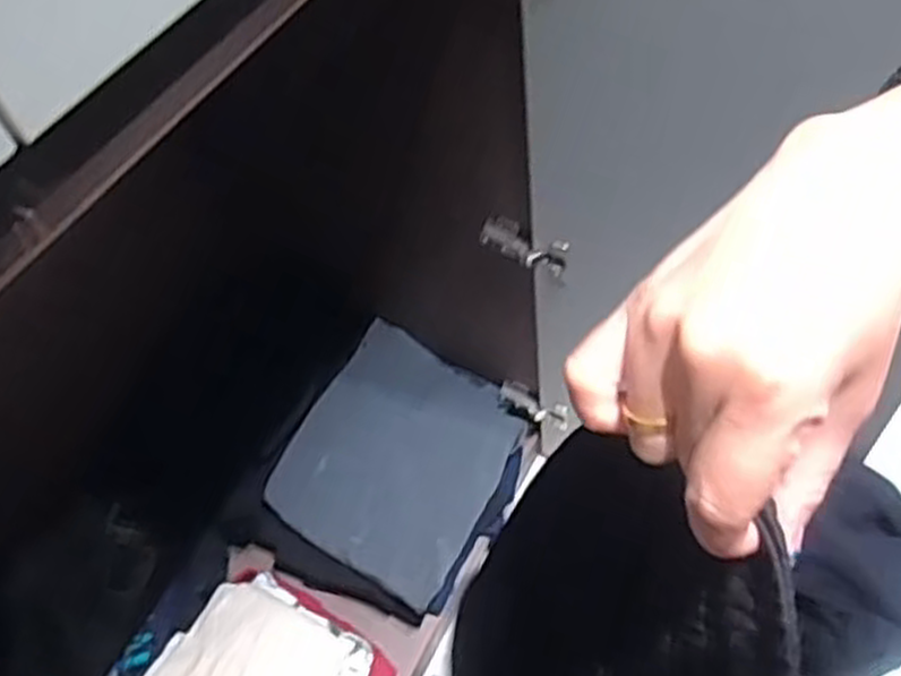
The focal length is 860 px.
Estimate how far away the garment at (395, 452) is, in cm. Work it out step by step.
Edge pixels: (466, 370), (338, 566)
Physical size ≈ 32.3 cm
Apparent size = √((466 - 338)² + (566 - 370)²) = 234 px
Depth = focal length × physical size / apparent size = 860 × 32.3 / 234 = 118.7 cm
